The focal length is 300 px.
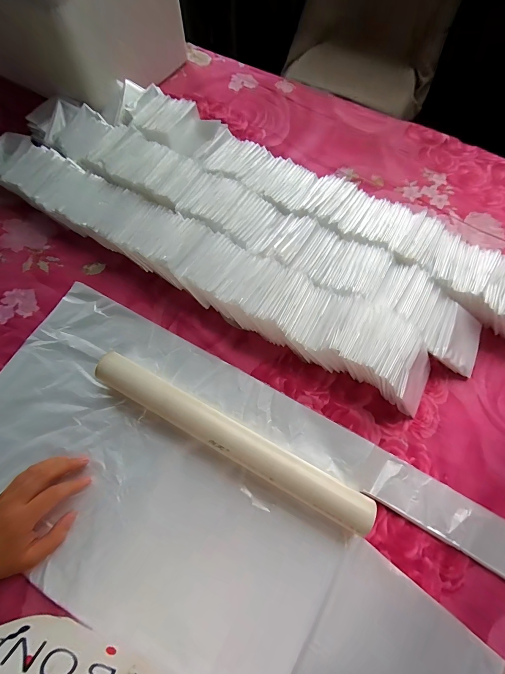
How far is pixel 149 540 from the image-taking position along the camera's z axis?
0.336 metres

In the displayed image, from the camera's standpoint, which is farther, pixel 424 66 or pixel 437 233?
pixel 424 66

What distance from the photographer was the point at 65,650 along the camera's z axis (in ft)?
0.745

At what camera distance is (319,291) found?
401 millimetres

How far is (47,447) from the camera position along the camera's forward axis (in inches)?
14.26

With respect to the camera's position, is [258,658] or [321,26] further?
[321,26]

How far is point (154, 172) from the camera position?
45.2cm

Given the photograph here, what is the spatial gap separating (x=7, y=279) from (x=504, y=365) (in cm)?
71.5

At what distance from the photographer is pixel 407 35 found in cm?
87.8

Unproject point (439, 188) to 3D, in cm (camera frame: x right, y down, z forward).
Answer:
(32.7, -26.0, 51.8)

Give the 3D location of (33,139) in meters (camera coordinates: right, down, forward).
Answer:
(-0.349, -0.314, 0.473)

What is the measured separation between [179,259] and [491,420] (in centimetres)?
47.0

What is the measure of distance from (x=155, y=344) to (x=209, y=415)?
13.5 cm

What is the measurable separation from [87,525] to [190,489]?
0.381 feet

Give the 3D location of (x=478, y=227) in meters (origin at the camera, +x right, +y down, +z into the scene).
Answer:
(0.371, -0.179, 0.487)

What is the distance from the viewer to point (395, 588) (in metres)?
0.318

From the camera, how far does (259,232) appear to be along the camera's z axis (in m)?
0.438

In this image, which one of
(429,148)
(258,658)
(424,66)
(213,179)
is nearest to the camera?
(258,658)

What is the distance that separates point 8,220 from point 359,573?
674 millimetres

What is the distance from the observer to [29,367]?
1.310ft

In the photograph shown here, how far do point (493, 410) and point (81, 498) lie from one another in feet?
1.733

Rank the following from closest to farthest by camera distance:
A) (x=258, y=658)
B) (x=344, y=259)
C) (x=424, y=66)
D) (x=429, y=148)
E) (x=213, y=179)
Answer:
1. (x=258, y=658)
2. (x=344, y=259)
3. (x=213, y=179)
4. (x=429, y=148)
5. (x=424, y=66)

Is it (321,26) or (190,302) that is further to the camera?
(321,26)
